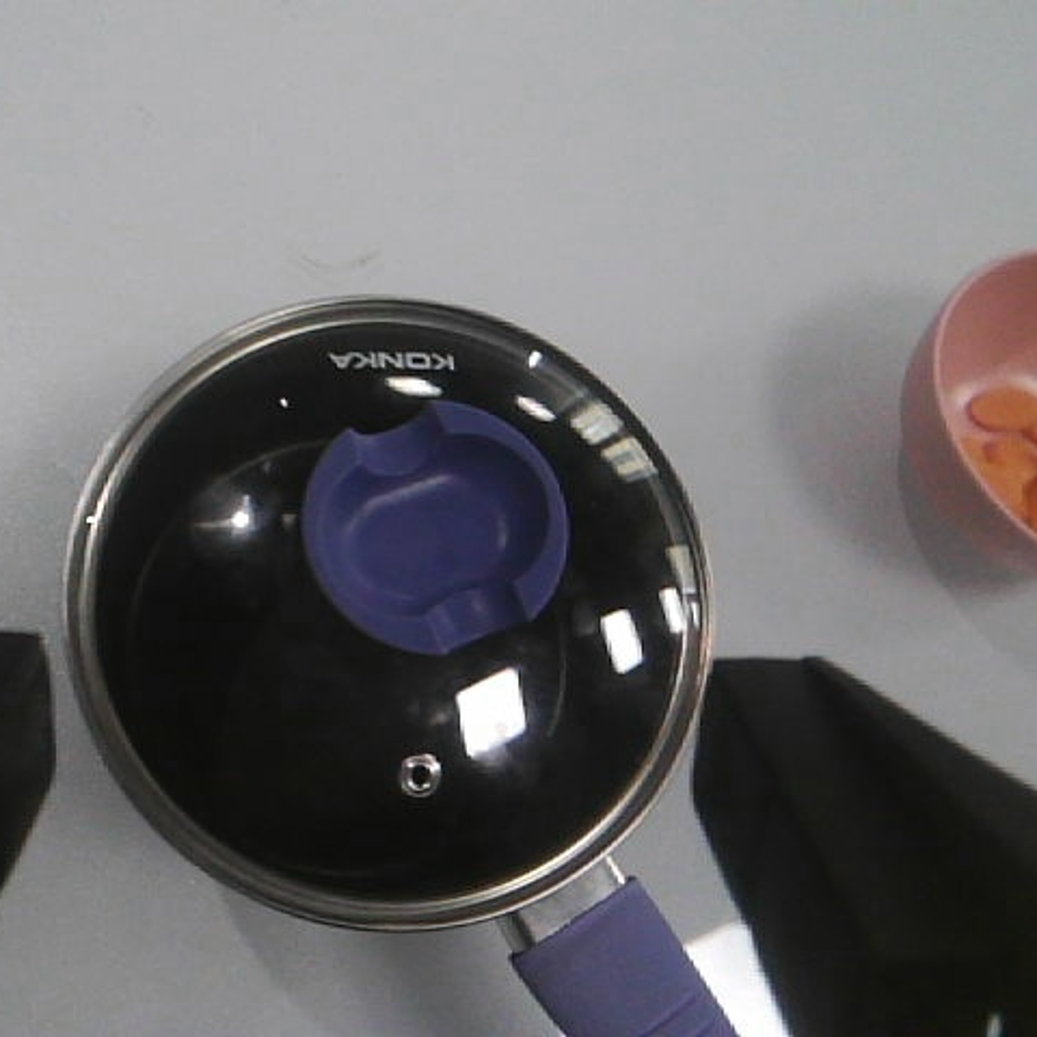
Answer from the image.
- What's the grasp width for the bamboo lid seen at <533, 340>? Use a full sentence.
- This image doesn't seem to have a bamboo lid in it.
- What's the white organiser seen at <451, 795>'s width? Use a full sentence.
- The camera can't see the white organiser from here.
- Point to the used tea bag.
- I can't spot any used tea bag.
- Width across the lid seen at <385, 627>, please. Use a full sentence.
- Measured across, the lid seen at <385, 627> comes to 16.8 centimetres.
